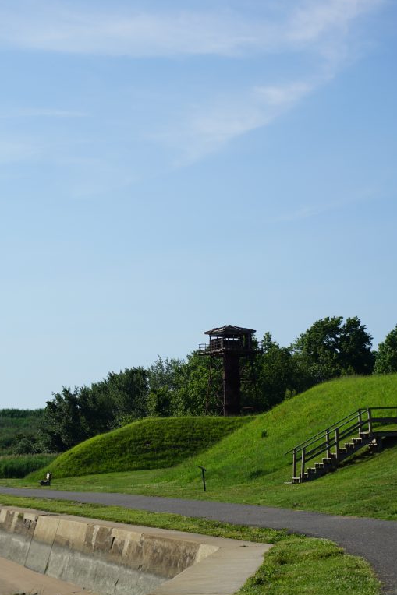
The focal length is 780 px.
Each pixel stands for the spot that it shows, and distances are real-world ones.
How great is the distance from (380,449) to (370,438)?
25.2 inches

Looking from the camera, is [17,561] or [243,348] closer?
[17,561]

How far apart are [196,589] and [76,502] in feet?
60.2

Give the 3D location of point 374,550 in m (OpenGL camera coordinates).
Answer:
(3.01, -4.33, -13.47)

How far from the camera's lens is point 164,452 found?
181 ft

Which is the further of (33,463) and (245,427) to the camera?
(33,463)

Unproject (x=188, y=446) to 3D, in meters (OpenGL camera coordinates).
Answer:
(-0.71, -10.52, -55.38)

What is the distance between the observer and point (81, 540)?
63.6ft

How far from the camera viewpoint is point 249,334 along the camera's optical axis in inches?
2987

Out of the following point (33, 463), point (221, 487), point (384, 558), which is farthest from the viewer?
point (33, 463)

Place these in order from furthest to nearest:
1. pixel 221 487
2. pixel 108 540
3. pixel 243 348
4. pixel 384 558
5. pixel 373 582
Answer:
1. pixel 243 348
2. pixel 221 487
3. pixel 108 540
4. pixel 384 558
5. pixel 373 582

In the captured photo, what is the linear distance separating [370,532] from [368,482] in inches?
403

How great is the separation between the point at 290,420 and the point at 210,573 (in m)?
35.7

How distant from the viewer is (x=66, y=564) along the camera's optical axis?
64.8 feet

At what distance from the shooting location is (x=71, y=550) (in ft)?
64.8

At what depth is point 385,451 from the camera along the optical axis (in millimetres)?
33963

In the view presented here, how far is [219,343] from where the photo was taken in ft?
248

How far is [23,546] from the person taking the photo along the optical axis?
23.2 m

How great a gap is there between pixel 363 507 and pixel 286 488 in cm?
1019

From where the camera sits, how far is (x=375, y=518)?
1866 cm

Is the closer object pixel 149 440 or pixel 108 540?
pixel 108 540

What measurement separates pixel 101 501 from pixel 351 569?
19.0m

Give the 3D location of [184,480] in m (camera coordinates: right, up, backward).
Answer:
(-0.73, -9.53, -40.98)
